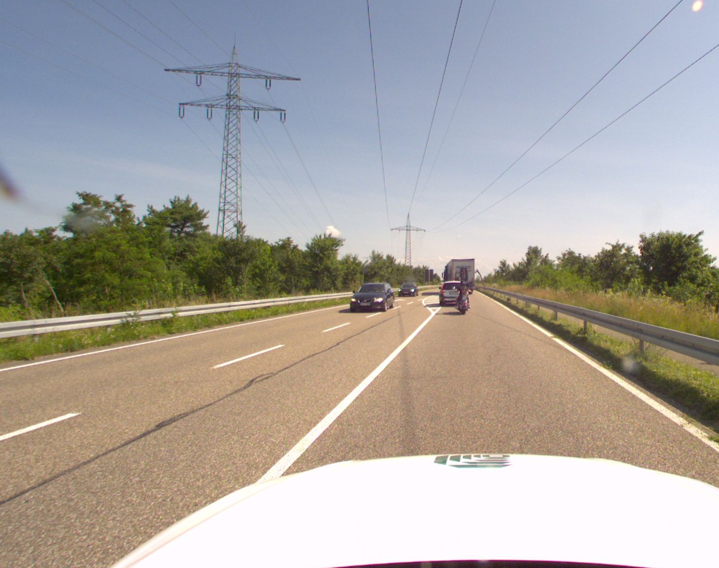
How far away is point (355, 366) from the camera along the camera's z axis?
8.57 meters

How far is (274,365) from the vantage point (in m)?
9.12

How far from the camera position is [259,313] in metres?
21.6

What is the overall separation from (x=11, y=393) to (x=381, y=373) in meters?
5.18

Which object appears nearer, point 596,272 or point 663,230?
point 663,230

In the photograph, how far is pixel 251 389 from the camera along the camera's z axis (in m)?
7.17

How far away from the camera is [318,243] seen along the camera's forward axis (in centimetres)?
4687

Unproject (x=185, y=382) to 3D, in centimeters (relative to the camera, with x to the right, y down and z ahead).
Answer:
(-251, 148, 795)

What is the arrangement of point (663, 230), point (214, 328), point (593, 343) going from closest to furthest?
point (593, 343), point (214, 328), point (663, 230)

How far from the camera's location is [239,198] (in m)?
70.2

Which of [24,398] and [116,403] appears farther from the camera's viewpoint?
[24,398]

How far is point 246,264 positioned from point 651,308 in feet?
85.8

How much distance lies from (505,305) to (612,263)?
22.1 meters

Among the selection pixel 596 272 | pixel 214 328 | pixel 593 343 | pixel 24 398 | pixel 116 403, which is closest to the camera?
pixel 116 403

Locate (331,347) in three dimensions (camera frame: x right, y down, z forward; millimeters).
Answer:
(-531, 1453, 11306)

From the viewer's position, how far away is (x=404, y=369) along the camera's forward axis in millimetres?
7970

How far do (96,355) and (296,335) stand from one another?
4.57m

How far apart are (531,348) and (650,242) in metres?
31.2

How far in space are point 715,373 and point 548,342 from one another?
12.7ft

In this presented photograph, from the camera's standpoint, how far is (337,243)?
4629cm

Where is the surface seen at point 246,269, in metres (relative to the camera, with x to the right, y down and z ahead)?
(-7.61, -1.07, 36.28)

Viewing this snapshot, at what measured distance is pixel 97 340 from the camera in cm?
1300

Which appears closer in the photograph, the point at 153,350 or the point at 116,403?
the point at 116,403
